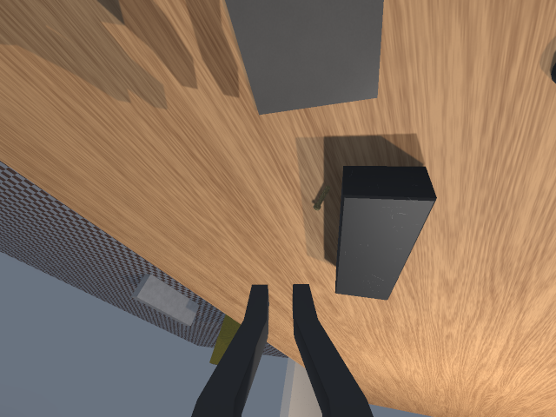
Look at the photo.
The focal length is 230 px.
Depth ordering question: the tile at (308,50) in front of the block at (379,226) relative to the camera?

yes

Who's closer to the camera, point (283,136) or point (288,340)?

point (283,136)

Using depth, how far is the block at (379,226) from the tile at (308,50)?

approximately 11.4 centimetres

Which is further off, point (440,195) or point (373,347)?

point (373,347)

